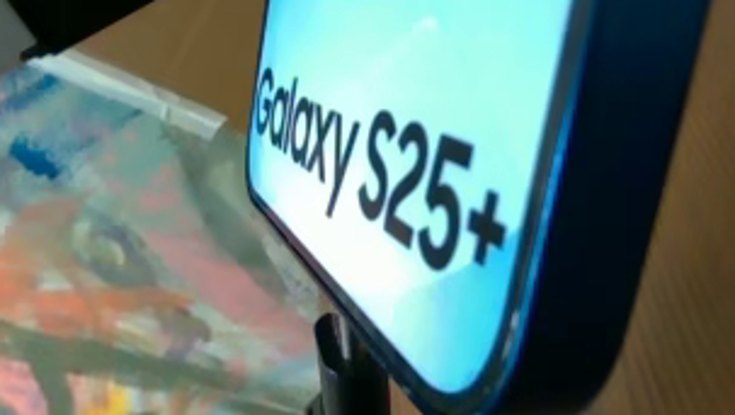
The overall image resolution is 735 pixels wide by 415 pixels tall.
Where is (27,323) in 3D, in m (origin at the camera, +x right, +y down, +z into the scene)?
(-0.486, 0.166, 1.106)

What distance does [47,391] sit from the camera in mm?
1209

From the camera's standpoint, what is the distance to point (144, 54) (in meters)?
0.829

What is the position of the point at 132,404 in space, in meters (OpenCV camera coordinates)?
(-0.375, 0.313, 1.234)

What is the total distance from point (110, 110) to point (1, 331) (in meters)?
0.433

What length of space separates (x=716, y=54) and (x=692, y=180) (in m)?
0.071

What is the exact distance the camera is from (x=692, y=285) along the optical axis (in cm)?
37.1

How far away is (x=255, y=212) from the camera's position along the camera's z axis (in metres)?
0.996

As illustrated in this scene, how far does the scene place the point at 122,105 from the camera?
0.892 metres

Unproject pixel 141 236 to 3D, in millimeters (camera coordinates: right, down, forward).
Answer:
(-292, 38, 1012)

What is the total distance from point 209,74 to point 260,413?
631 millimetres

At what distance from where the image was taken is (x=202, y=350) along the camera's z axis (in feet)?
3.799

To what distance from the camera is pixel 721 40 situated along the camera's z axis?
1.366ft

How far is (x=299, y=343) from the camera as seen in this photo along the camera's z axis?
1.154m

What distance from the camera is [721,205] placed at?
0.375 m
